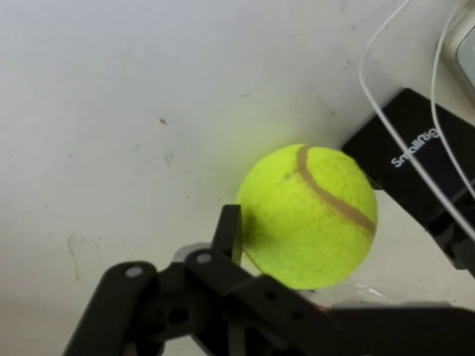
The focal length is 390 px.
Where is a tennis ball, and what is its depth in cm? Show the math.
Pixel: (306, 201)
Opposite edges: (298, 144), (318, 288)
Span in pixels = √((318 − 298)² + (288 − 144)²) = 145 px
True span ≈ 6.2 cm
Distance from the camera = focal length × true span ÷ span in pixels = 390 × 6.2 ÷ 145 = 16.7 cm
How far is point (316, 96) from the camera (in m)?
0.18
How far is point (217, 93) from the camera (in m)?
0.15
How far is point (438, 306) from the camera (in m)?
0.10
